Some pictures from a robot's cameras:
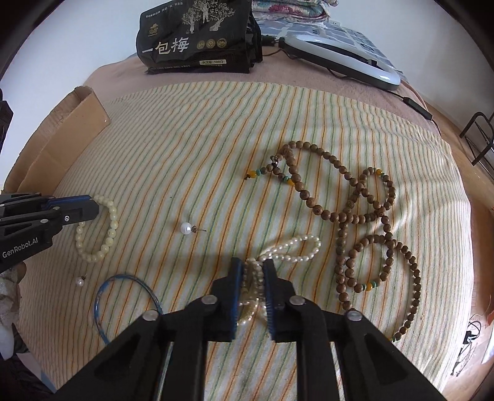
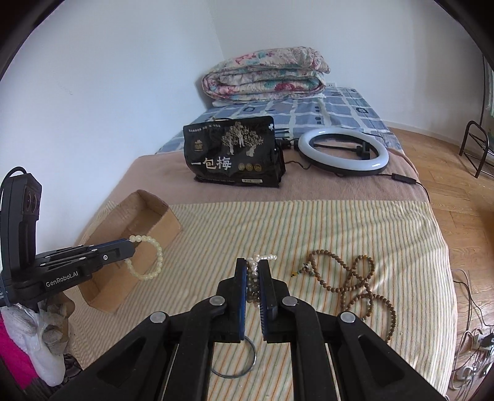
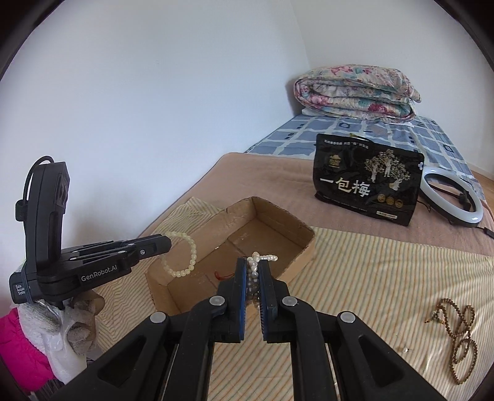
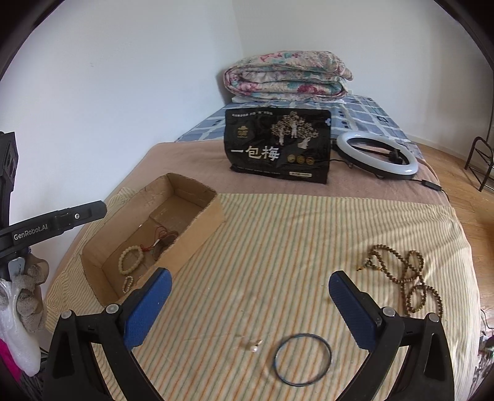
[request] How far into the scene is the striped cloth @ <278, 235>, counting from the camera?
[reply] 0.302 m
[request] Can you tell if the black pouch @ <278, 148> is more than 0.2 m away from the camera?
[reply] yes
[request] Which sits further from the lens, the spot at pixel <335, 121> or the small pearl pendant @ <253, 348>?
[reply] the spot at pixel <335, 121>
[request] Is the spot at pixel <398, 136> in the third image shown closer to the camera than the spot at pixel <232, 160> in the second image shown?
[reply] no
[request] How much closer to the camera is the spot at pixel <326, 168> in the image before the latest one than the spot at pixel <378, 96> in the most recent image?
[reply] 0.657 m
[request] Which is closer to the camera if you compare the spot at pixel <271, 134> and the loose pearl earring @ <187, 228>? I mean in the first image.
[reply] the loose pearl earring @ <187, 228>
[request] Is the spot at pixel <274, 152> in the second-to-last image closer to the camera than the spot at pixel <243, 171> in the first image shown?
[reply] no
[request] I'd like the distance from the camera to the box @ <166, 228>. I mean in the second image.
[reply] 0.339 m
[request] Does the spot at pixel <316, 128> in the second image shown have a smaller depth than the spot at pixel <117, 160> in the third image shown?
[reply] no
